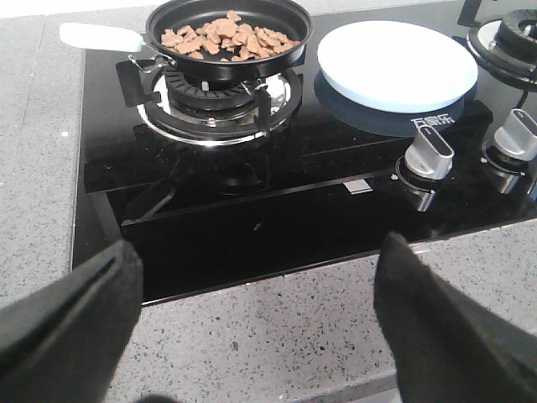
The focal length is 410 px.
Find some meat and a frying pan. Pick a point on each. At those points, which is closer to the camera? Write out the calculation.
Meat: at (247, 42), depth ≈ 40.9 cm
Frying pan: at (282, 16), depth ≈ 45.7 cm
Comparison: 40.9 < 45.7
Closer to the camera: meat
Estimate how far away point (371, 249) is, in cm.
33.1
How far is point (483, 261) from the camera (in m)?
0.328
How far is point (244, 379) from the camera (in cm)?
26.5
